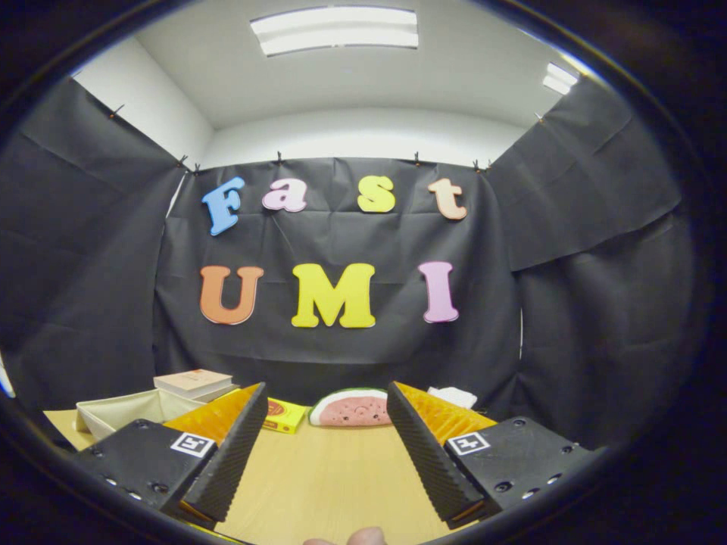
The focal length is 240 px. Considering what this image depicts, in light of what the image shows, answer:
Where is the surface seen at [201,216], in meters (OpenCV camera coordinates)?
(-0.925, -0.384, 1.146)

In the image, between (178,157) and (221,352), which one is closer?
(221,352)

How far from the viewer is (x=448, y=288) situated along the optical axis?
109.1 cm

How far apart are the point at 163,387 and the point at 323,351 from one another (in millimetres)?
677

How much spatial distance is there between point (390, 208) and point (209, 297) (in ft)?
3.42

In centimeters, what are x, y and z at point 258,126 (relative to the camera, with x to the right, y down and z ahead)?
(-83.2, -142.6, 155.2)

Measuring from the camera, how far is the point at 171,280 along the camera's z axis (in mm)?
973

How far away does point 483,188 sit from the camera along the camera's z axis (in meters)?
1.25

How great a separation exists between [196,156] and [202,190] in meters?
0.64

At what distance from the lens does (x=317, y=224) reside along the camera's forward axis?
1.16m

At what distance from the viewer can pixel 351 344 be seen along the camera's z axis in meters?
1.00

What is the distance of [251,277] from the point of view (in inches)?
41.98

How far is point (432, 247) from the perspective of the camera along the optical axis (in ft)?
3.80

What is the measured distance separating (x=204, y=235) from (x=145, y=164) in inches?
26.35

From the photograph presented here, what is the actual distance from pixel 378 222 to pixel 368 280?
0.34 metres

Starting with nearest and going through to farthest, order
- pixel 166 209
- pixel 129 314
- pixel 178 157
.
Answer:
pixel 129 314
pixel 166 209
pixel 178 157

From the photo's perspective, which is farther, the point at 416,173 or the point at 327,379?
the point at 416,173

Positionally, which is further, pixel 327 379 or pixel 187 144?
pixel 187 144

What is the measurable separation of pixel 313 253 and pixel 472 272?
0.78 metres

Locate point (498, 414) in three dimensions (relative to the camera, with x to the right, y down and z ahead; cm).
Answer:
(72.1, 80.8, 87.6)

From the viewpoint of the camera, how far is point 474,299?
1084 millimetres

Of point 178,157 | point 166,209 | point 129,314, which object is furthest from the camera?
point 178,157

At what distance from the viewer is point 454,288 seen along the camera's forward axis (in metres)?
1.09
